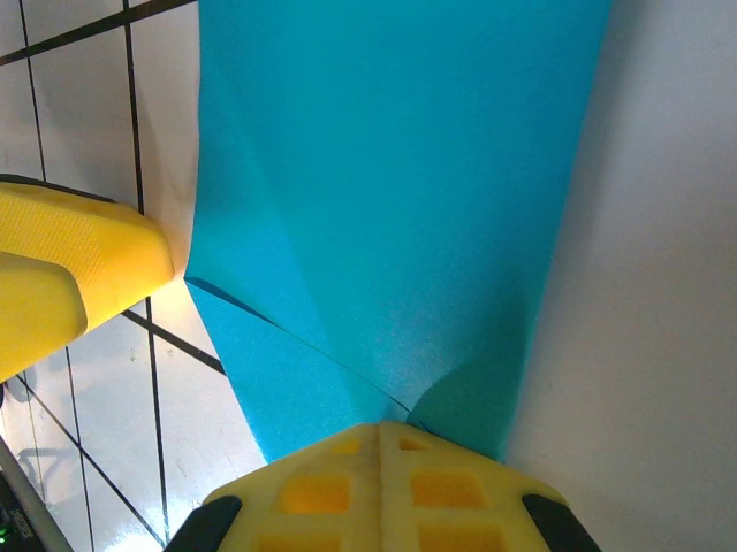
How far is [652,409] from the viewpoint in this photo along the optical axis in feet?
0.20

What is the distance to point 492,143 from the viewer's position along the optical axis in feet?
0.22

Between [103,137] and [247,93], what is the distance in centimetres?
9.0

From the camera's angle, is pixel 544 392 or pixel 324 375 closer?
pixel 544 392

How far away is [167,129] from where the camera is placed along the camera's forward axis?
0.433 ft

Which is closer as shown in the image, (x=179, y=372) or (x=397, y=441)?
(x=397, y=441)

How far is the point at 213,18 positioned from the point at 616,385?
115mm

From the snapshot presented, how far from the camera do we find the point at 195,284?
0.445 feet

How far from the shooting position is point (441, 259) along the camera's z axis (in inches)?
3.03

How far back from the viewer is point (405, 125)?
0.253 feet

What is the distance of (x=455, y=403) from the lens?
0.08 meters

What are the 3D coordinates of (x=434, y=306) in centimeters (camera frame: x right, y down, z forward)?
(1.2, 0.4, 8.0)

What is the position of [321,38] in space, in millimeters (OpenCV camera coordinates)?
(-9, -46, 86)

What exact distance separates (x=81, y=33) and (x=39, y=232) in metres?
0.08

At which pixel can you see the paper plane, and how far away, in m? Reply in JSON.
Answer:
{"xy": [392, 196], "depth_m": 0.082}

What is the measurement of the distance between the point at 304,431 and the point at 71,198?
0.10 m

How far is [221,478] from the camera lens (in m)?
0.15

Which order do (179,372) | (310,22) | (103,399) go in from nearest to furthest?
(310,22)
(179,372)
(103,399)
